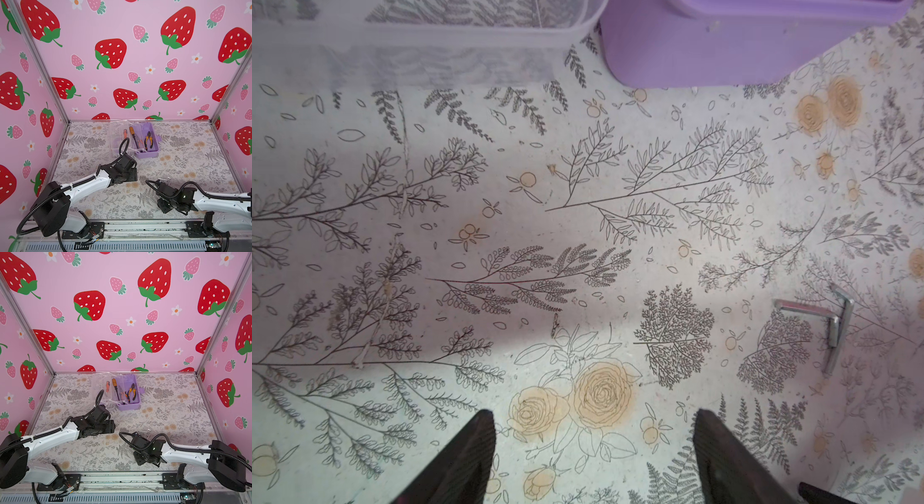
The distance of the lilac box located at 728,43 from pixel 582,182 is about 97 mm.
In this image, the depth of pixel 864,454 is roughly 232 mm.
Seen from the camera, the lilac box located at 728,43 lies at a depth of 142 mm.
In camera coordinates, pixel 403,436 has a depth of 142 mm.
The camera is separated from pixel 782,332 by 209 mm.
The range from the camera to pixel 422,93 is 149 mm.
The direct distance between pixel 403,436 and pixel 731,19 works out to 236 mm.
